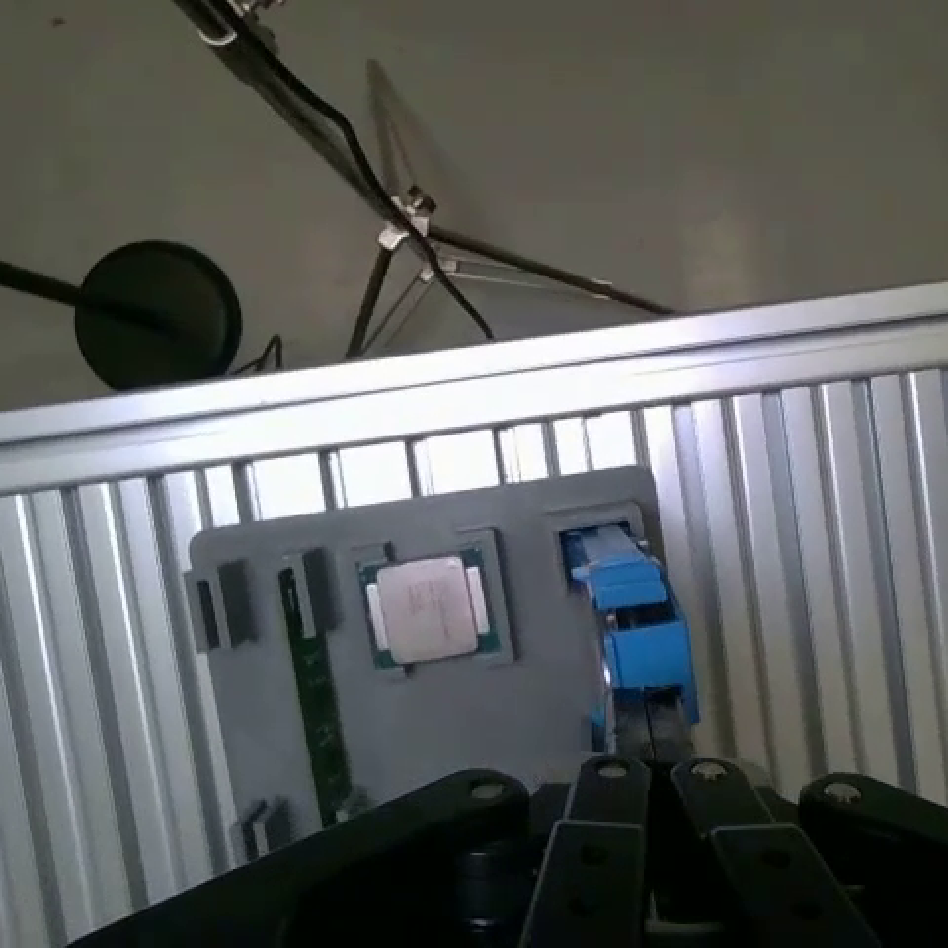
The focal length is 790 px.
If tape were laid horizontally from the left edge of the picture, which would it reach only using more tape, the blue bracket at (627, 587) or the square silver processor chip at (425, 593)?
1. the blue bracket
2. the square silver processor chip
1. the blue bracket
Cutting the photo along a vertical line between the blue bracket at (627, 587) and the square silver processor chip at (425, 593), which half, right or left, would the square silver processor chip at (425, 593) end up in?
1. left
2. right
1. left
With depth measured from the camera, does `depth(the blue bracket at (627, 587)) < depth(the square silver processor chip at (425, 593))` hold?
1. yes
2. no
1. yes
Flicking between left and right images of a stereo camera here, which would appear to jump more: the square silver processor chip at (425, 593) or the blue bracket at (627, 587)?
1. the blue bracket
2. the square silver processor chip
1. the blue bracket
